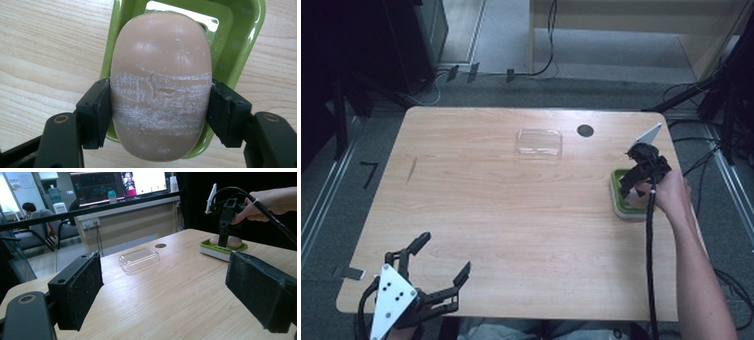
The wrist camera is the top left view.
> how far between pixel [261, 87] and the pink soap bar @ [161, 84]
11.8 cm.
> Find out if the pink soap bar @ [161, 84] is farther than 20 cm from the camera
Nope.
> Camera distance of pixel [210, 149]?
15.8 cm.
